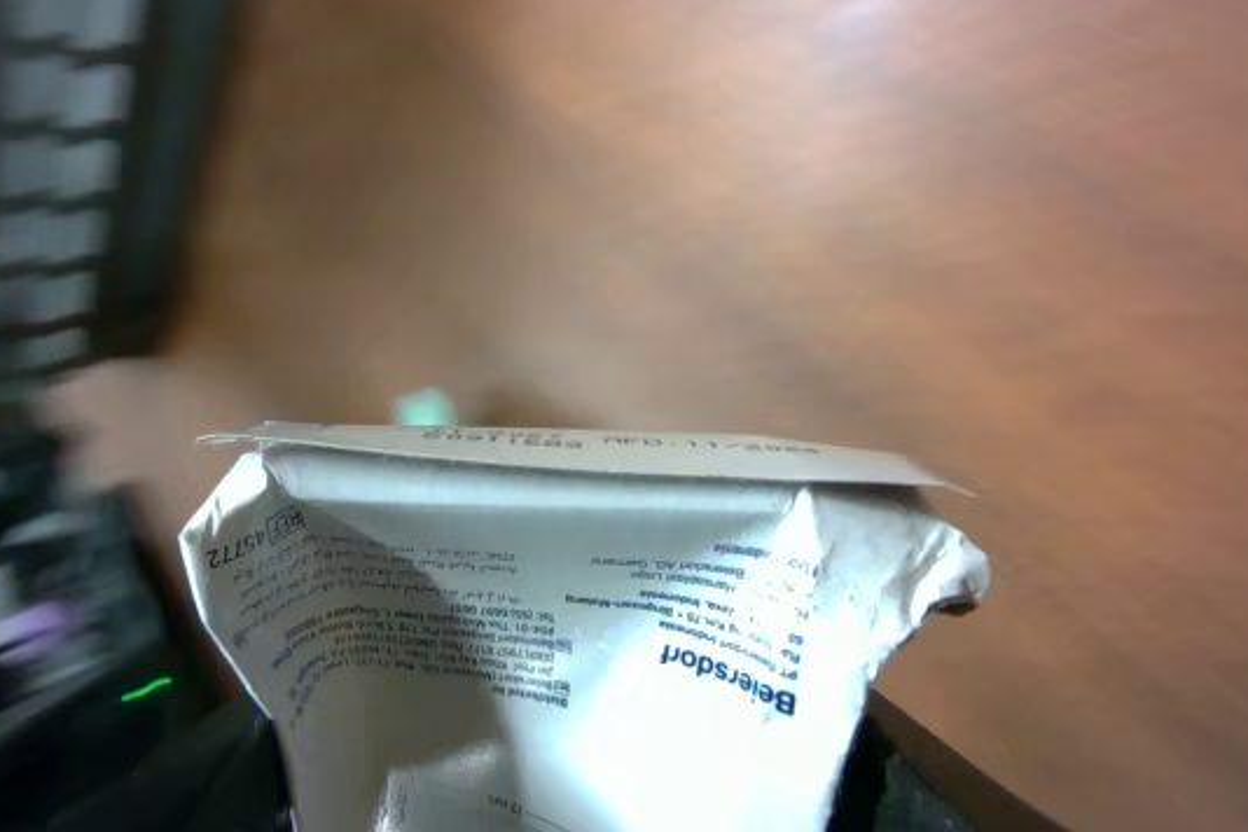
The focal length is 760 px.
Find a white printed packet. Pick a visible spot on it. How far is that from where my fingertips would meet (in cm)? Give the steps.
Where the fingertips would meet: pixel (561, 687), depth ≈ 9.5 cm
White printed packet: pixel (557, 629), depth ≈ 7.5 cm
Ahead = object depth - fingertip depth = 7.5 - 9.5 = -2.0 cm
Right of the fingertips ≈ 0.0 cm
Down from the fingertips ≈ -1.3 cm
Total distance = sqrt(ahead^2 + right^2 + down^2) = sqrt((-2.0)^2 + 0.0^2 + (-1.3)^2) = 2.4 cm
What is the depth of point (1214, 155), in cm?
13.4
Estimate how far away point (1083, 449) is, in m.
0.150
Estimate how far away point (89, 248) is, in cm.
37.6
